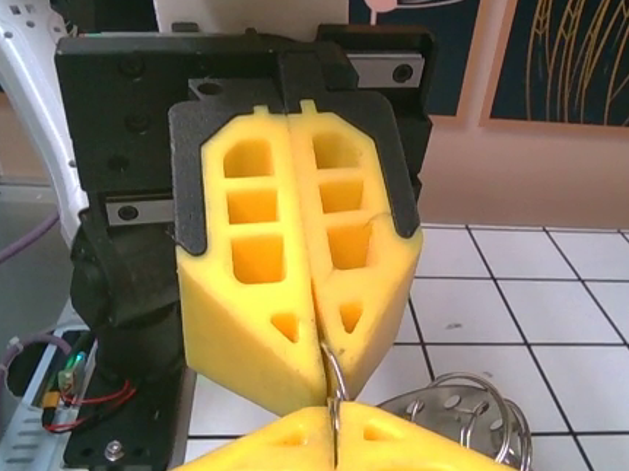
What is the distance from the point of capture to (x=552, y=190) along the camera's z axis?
0.763 meters

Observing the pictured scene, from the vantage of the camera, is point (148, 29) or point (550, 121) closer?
point (148, 29)

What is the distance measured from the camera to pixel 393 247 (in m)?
0.119

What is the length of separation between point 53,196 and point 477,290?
501mm

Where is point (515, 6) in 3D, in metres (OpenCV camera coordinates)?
(0.228, -0.259, 0.642)

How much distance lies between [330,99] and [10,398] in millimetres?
418

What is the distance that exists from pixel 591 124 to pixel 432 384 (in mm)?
441

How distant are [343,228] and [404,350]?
0.418m

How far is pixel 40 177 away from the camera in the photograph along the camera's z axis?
70.9cm

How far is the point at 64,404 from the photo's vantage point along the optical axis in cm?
43.0

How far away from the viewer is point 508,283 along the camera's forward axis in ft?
2.003

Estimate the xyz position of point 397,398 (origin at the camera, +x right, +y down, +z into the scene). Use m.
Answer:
(0.067, 0.131, 0.462)

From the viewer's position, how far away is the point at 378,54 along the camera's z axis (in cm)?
16.0

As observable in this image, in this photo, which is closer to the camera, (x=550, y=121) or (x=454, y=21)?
(x=454, y=21)

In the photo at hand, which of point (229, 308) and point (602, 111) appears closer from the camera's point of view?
point (229, 308)

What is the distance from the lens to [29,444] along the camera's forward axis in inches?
16.12

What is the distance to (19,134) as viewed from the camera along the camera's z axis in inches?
26.85

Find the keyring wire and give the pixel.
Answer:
(334, 382)
